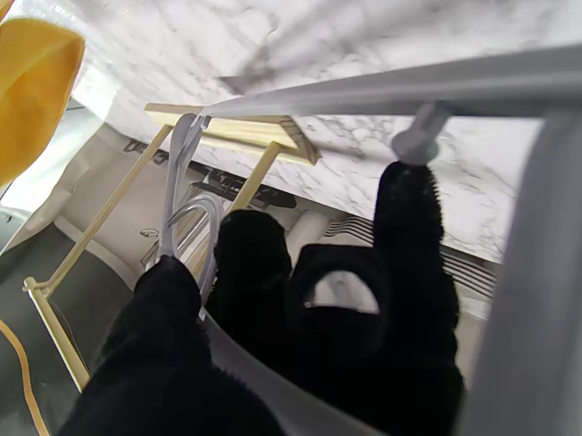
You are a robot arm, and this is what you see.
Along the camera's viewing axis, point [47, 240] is 0.835 m out.
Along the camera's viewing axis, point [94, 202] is 0.858 m out.
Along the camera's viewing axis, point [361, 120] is 0.286 m out.
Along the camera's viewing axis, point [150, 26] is 0.312 m out.
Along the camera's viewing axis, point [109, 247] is 0.793 m out.
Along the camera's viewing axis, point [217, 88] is 0.363 m out.
